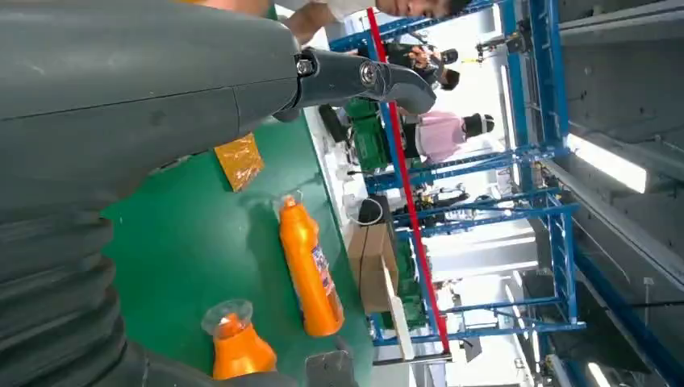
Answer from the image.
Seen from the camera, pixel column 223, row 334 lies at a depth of 0.39 metres.
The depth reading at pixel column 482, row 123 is 2.39 metres.
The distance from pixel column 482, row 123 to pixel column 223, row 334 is 2.36 metres.
